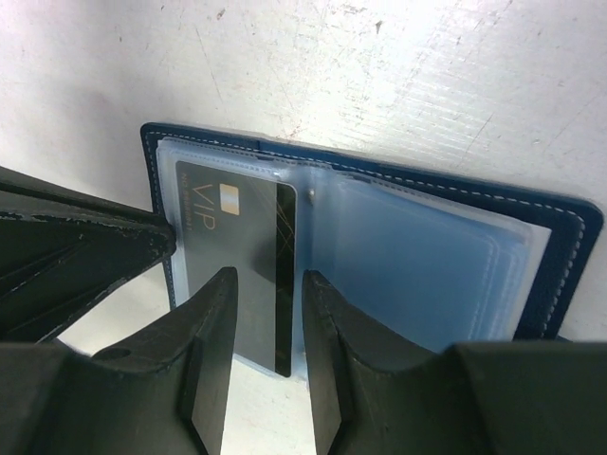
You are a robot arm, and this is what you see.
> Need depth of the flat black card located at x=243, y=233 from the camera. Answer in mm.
156 millimeters
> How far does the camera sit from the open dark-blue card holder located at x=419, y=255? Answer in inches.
5.2 inches
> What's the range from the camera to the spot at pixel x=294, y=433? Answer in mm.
210 millimeters
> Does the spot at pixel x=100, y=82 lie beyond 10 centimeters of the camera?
yes
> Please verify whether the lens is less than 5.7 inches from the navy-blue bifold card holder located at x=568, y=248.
yes
